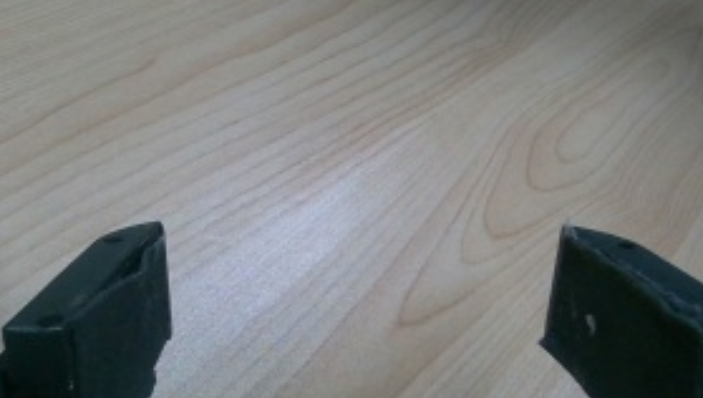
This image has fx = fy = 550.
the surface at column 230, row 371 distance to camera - 13 cm
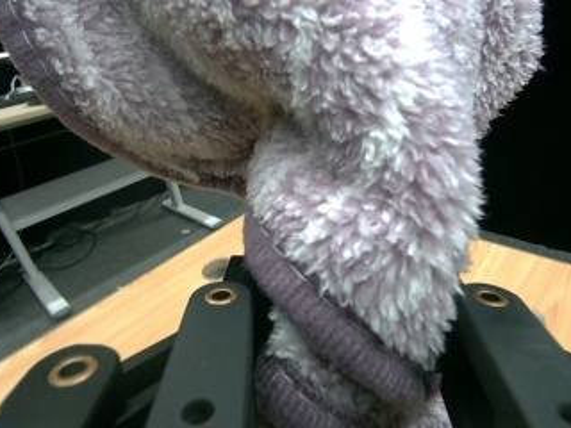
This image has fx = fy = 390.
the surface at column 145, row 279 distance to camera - 56 cm
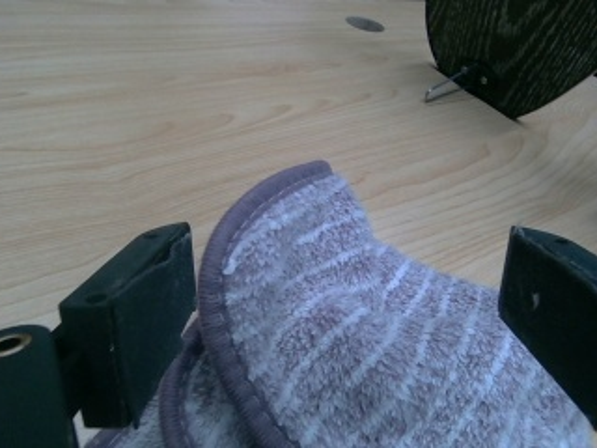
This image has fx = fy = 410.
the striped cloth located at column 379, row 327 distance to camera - 17 cm
